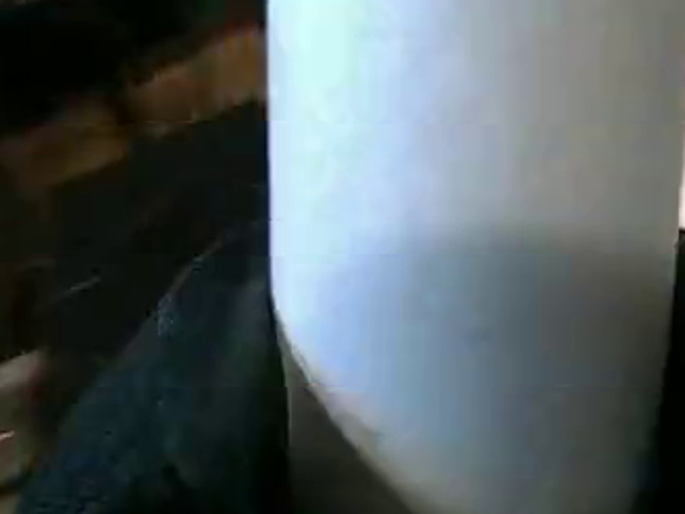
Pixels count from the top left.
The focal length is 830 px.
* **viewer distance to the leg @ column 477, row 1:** 6.0 centimetres
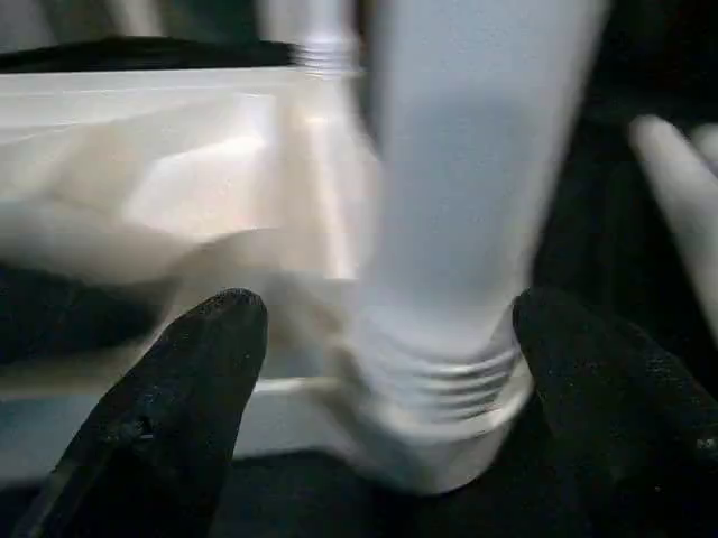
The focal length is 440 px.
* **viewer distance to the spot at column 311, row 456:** 17.4 centimetres
